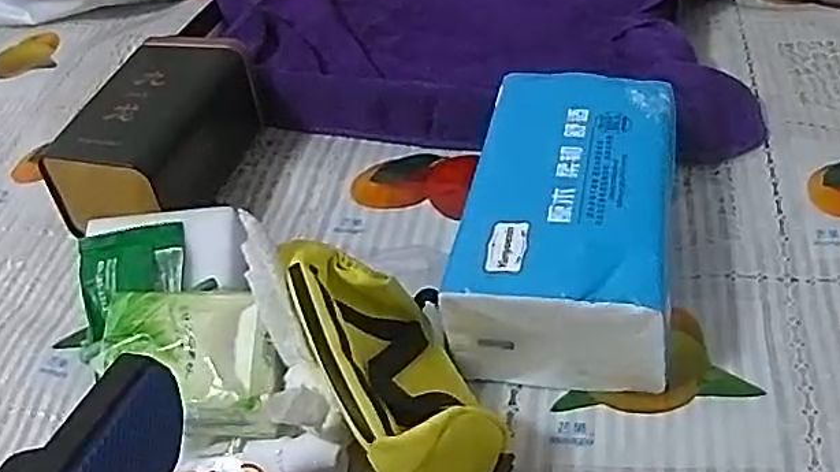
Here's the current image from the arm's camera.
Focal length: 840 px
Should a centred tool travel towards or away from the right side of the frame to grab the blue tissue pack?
towards
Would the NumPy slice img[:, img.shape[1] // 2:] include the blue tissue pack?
yes
